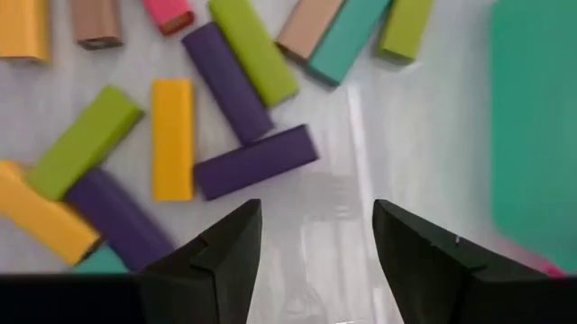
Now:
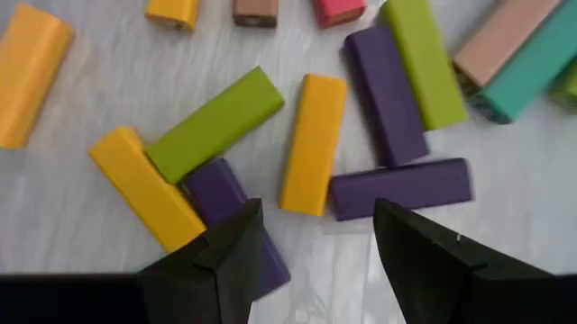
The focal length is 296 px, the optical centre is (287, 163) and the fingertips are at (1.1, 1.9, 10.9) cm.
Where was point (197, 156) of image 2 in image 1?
[73, 171]
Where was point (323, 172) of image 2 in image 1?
[183, 163]
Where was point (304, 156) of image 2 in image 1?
[164, 152]
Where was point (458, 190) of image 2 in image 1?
[304, 153]
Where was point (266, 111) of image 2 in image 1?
[124, 121]
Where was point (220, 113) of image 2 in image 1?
[84, 131]
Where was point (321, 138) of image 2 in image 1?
[175, 133]
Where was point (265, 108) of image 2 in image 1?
[122, 118]
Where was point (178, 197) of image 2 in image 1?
[62, 212]
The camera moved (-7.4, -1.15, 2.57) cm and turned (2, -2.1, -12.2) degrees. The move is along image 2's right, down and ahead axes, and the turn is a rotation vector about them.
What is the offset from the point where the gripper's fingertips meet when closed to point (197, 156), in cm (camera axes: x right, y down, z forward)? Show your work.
Match in image 1: (73, 171)
Lens distortion: small
Corrected for the turn = (73, 171) rotated by (-2, 2.1, 12.2) degrees = (91, 138)
Disparity in x = 91 - 197 = -106 px
Pixels from centre = 91 - 287 = -196 px
Depth = (focal length × move right - pixels from centre × move ahead) / disparity = (296 × (-7.4) - (-196) × 2.57) / (-106) = (-2190.4 - (-503.72)) / (-106) = -1686.68 / (-106) = 15.9 cm
Right of the camera = (x - centre x) × depth / focal length = (197 - 287) × 15.9 / 296 = -4.8 cm
Down from the camera = (y - centre y) × depth / focal length = (156 - 163) × 15.9 / 296 = -0.4 cm
From the fingertips = (right, down, depth) - fingertips = (-4.8, -0.4, 15.9) - (1.1, 1.9, 10.9) = (-5.9, -2.3, 5.0) cm
Between the fingers? no
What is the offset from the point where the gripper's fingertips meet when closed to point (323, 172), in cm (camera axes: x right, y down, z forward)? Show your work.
Match in image 1: (183, 163)
Lens distortion: small
Corrected for the turn = (183, 163) rotated by (-2, 2.1, 12.2) degrees = (196, 153)
Disparity in x = 196 - 323 = -127 px
Pixels from centre = 196 - 287 = -91 px
Depth = (focal length × move right - pixels from centre × move ahead) / disparity = (296 × (-7.4) - (-91) × 2.57) / (-127) = (-2190.4 - (-233.87)) / (-127) = -1956.53 / (-127) = 15.4 cm
Right of the camera = (x - centre x) × depth / focal length = (323 - 287) × 15.4 / 296 = 1.9 cm
Down from the camera = (y - centre y) × depth / focal length = (172 - 163) × 15.4 / 296 = 0.5 cm
From the fingertips = (right, down, depth) - fingertips = (1.9, 0.5, 15.4) - (1.1, 1.9, 10.9) = (0.8, -1.4, 4.5) cm
Between the fingers? no
